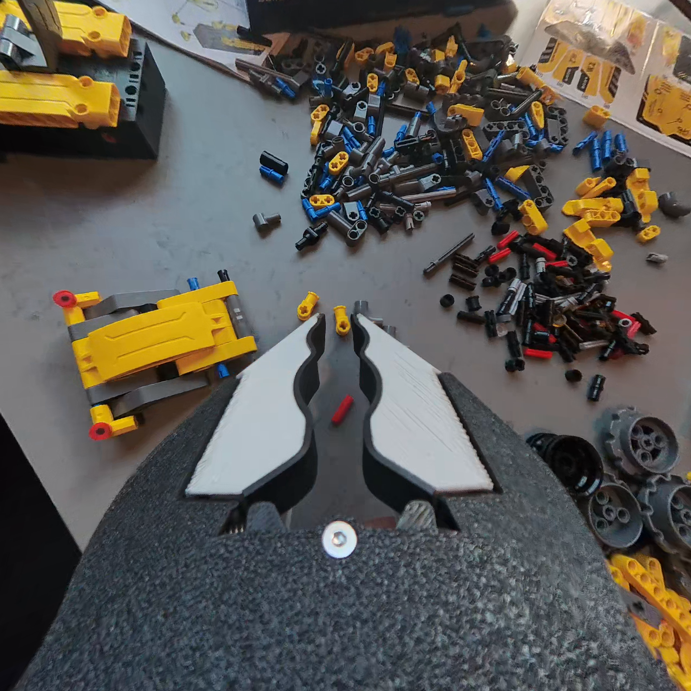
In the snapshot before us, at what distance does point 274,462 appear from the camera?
0.224 feet

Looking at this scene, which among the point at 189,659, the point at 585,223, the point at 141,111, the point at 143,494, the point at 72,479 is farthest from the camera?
the point at 585,223

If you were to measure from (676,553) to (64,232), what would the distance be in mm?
361

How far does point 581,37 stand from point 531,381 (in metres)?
0.292

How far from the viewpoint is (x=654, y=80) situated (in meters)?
0.246

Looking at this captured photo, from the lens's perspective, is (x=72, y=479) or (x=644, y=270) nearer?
(x=72, y=479)

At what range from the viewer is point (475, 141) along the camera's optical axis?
7.99 inches

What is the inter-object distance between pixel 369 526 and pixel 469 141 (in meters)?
0.245

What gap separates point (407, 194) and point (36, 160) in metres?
0.222

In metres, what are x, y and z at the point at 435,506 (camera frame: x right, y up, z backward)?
(0.019, -0.034, -0.062)

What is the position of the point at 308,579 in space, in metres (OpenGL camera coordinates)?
(-0.006, -0.037, -0.046)

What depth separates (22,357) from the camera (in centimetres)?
15.1

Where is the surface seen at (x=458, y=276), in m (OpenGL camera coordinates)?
(0.069, 0.042, -0.184)

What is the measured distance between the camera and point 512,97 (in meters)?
0.215

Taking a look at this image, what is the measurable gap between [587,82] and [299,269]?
0.276 metres

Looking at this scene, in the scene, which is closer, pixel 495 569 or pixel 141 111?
pixel 495 569

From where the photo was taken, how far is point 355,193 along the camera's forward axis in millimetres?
185

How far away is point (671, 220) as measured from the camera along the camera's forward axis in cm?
21.8

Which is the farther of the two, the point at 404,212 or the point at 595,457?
the point at 404,212

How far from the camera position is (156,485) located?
6.3 centimetres

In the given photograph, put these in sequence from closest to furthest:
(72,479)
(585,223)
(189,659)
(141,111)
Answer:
(189,659)
(72,479)
(141,111)
(585,223)

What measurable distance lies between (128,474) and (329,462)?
9.9cm

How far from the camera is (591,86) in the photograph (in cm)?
23.7
